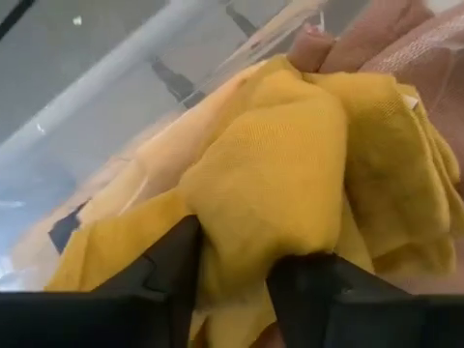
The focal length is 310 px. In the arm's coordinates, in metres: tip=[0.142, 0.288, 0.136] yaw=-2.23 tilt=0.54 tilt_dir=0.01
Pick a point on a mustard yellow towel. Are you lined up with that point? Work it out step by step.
Mustard yellow towel: pixel (231, 246)
Going straight down, the gripper lands at: (233, 231)
Offset right in the image ≈ 0.005 m
Offset up in the image ≈ -0.002 m
Image right, in the arm's axes = (cos(yaw), sin(yaw)) = (cos(-2.23), sin(-2.23)) = (-0.612, -0.790)
Image up, in the arm's axes = (-sin(yaw), cos(yaw)) = (0.790, -0.612)
Move = offset right · image right + offset up · image up = 0.005 · (-0.612, -0.790) + (-0.002) · (0.790, -0.612) = (-0.005, -0.003) m
Target = tip + move = (0.142, 0.288) + (-0.005, -0.003) = (0.137, 0.285) m
Length of the move = √((-0.005)² + (-0.003)²) = 0.006 m
Lined up (within 0.02 m)? 0.006 < 0.02, so yes
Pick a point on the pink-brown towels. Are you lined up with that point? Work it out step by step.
Pink-brown towels: pixel (434, 48)
Going straight down, the gripper lands at: (233, 231)
Offset right in the image ≈ 0.069 m
Offset up in the image ≈ 0.065 m
Image right, in the arm's axes = (cos(yaw), sin(yaw)) = (cos(-2.23), sin(-2.23)) = (-0.612, -0.790)
Image up, in the arm's axes = (-sin(yaw), cos(yaw)) = (0.790, -0.612)
Move = offset right · image right + offset up · image up = 0.069 · (-0.612, -0.790) + 0.065 · (0.790, -0.612) = (0.009, -0.094) m
Target = tip + move = (0.142, 0.288) + (0.009, -0.094) = (0.151, 0.194) m
Length of the move = √(0.009² + (-0.094)²) = 0.094 m
Lined up (within 0.02 m)? 0.094 ≥ 0.02, so no
